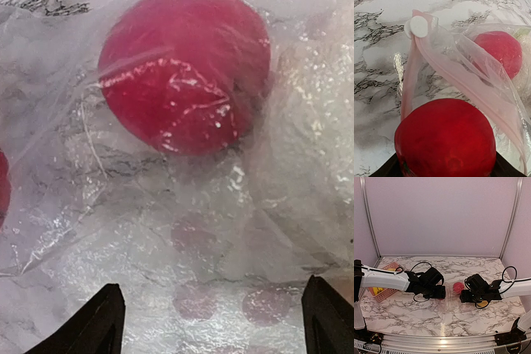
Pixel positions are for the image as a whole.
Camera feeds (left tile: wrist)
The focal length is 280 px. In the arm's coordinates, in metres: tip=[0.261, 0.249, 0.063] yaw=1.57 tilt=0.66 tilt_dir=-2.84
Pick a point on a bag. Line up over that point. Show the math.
Bag: at (115, 231)
Going straight down, the gripper lands at: (235, 264)
Gap right in the image ≈ -0.073 m
Gap up in the image ≈ 0.016 m
Image right, in the arm's axes = (cos(yaw), sin(yaw)) = (cos(1.57), sin(1.57)) = (0.001, 1.000)
Image up, in the arm's axes = (-sin(yaw), cos(yaw)) = (-1.000, 0.001)
Move = gap right × image right + gap up × image up = -0.073 × (0.001, 1.000) + 0.016 × (-1.000, 0.001) = (-0.016, -0.073) m
Target = tip + move = (0.261, 0.249) + (-0.016, -0.073) = (0.245, 0.176) m
Distance to move = √((-0.016)² + (-0.073)²) = 0.075 m
Lined up before the move (within 0.02 m)? 0.075 ≥ 0.02, so no
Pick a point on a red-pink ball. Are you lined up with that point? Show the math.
Red-pink ball: at (185, 66)
Going straight down, the gripper lands at: (235, 264)
Gap right in the image ≈ -0.005 m
Gap up in the image ≈ 0.079 m
Image right, in the arm's axes = (cos(yaw), sin(yaw)) = (cos(1.57), sin(1.57)) = (0.001, 1.000)
Image up, in the arm's axes = (-sin(yaw), cos(yaw)) = (-1.000, 0.001)
Move = gap right × image right + gap up × image up = -0.005 × (0.001, 1.000) + 0.079 × (-1.000, 0.001) = (-0.079, -0.005) m
Target = tip + move = (0.261, 0.249) + (-0.079, -0.005) = (0.182, 0.244) m
Distance to move = √((-0.079)² + (-0.005)²) = 0.079 m
Lined up (within 0.02 m)? 0.079 ≥ 0.02, so no
